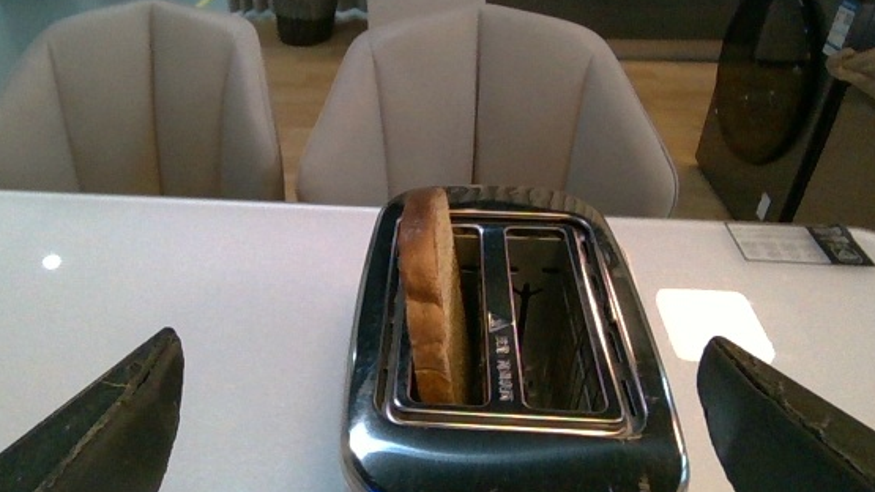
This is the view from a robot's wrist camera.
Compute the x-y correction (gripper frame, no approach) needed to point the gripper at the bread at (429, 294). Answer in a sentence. The alignment correction needed for the bread at (429, 294) in the gripper's frame is 1.2 cm to the right and 11.6 cm down.
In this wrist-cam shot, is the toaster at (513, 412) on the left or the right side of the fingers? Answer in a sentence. With respect to the fingers, the toaster at (513, 412) is located on the right.
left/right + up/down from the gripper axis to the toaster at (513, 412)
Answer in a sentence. The alignment correction needed for the toaster at (513, 412) in the gripper frame is 4.8 cm to the right and 14.7 cm down.
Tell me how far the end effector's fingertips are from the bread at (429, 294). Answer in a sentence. The bread at (429, 294) sits 20.4 cm from the gripper's fingertips.
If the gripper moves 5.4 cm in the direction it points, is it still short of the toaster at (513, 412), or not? Yep.
